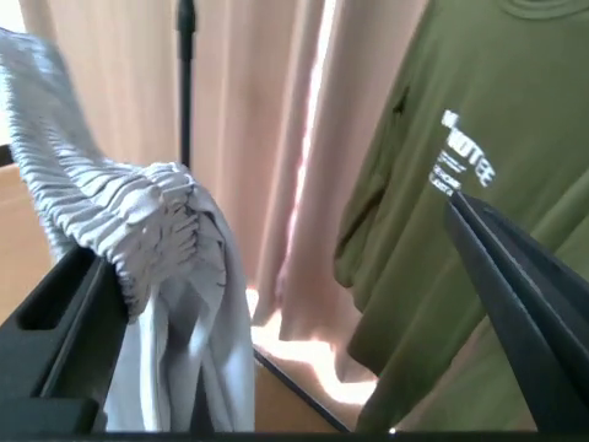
Can you measure the spot at pixel (571, 151) to the spot at pixel (54, 28), in mm?

1509 millimetres

Tell me how far into the scene the spot at pixel (571, 151) sits, measured from the camera. Answer in mm.

283 millimetres

Say the depth of the spot at pixel (351, 195). Answer in mm.

774 millimetres

Can you tell if the spot at pixel (54, 28) is closer to the camera than the spot at pixel (524, 34)? True or false?

false

If I drew a straight line from the spot at pixel (351, 195) to the spot at pixel (524, 34), how long would it be, in mm?

452 millimetres

How far from the camera would you say the spot at pixel (171, 118) is, in mm?

1138 millimetres

